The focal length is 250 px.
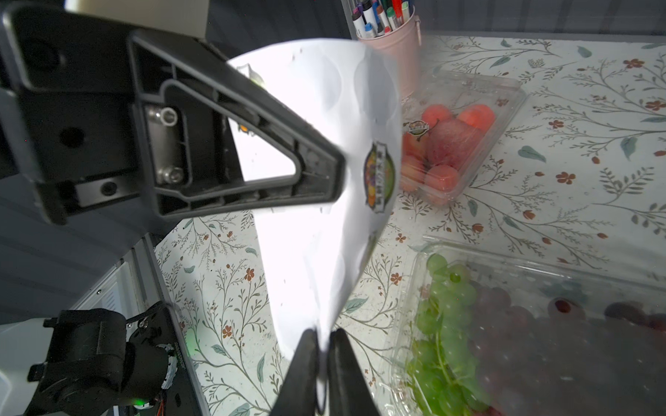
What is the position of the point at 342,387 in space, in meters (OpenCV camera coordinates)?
(0.002, 0.045, 0.068)

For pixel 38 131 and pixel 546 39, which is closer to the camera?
pixel 38 131

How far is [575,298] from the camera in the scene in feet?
0.767

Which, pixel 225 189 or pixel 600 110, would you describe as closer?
pixel 225 189

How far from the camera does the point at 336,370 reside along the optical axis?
0.074m

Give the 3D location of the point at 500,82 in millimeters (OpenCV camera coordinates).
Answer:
(268, -187, 398)

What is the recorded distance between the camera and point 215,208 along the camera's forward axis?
9.6 cm

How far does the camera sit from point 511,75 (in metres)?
0.402

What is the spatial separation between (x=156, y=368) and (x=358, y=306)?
0.893ft

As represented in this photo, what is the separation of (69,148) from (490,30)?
2.186 ft

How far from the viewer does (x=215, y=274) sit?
0.413 m

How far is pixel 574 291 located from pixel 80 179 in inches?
14.06

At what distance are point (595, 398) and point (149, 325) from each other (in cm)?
52.1

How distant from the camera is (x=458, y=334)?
0.214m

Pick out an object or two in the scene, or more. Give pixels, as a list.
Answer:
- round sticker (380, 175)

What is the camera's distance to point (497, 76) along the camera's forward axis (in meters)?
0.408

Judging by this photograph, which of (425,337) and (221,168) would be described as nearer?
(221,168)

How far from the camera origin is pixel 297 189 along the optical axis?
79 mm
